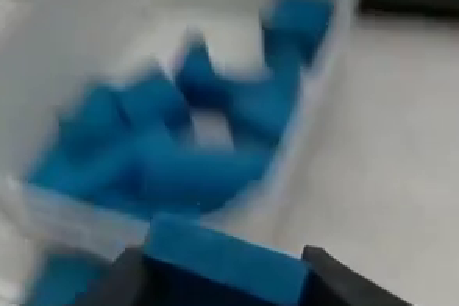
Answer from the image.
**Question:** Does the width of the blue block @ (152, 100) exceed 2 cm?
[A] No [B] Yes
**Answer:** [B]

